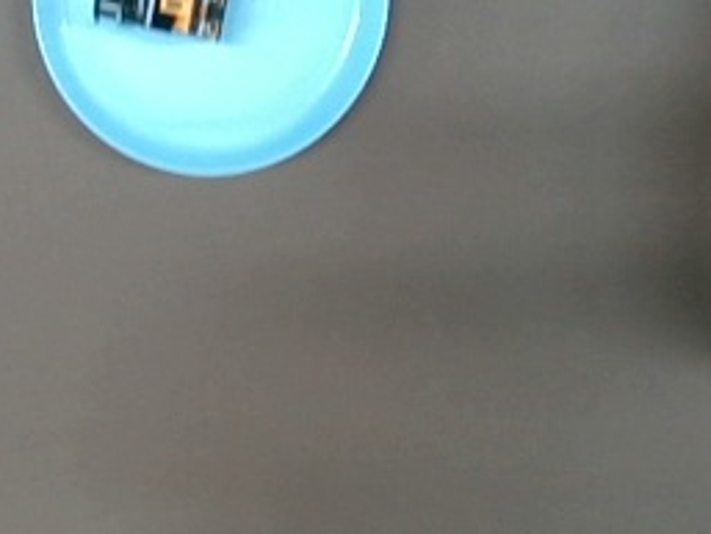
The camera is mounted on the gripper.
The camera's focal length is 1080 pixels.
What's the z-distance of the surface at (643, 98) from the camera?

~0.615 metres.

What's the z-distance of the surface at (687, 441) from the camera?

~0.670 metres.

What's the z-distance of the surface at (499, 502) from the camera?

~0.663 metres.

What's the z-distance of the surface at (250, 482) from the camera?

~0.637 metres.

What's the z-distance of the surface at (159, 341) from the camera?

~0.607 metres.

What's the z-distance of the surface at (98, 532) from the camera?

~0.630 metres.

